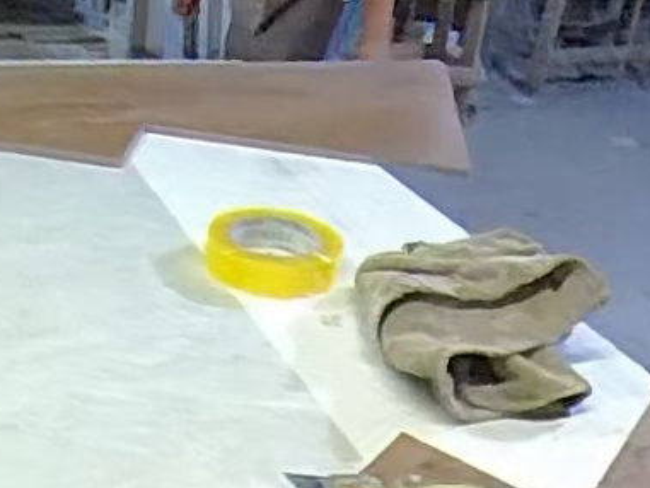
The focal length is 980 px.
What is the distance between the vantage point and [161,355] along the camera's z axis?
729 mm

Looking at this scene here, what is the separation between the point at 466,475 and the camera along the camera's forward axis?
0.66 metres

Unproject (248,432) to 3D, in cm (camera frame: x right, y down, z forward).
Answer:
(-5.3, 13.0, 67.1)

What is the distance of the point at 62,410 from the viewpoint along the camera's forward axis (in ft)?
2.15

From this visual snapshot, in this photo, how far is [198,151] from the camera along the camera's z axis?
114.2cm

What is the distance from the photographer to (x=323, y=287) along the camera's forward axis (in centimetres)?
85.7

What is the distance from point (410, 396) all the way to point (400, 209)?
0.50m

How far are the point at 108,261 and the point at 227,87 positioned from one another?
0.57 meters

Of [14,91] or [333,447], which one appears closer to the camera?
[333,447]

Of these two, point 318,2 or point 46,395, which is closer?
point 46,395

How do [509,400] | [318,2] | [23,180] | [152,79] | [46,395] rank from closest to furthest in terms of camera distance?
[46,395], [509,400], [23,180], [152,79], [318,2]

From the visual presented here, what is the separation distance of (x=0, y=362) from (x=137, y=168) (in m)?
0.42

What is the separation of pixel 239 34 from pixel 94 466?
203.5 centimetres

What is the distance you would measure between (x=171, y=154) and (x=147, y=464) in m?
0.55

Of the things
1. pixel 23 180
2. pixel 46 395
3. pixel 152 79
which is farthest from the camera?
pixel 152 79

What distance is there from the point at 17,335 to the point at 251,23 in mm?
1813

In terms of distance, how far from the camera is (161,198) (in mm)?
1043

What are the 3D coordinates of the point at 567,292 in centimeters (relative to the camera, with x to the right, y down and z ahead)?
(18.8, 3.8, 77.8)

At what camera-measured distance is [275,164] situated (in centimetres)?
116.3

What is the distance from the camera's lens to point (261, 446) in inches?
25.81

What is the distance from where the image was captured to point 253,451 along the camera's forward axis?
0.65 meters

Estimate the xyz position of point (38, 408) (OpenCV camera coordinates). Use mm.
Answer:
(-195, 112, 652)

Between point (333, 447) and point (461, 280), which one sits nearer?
point (333, 447)
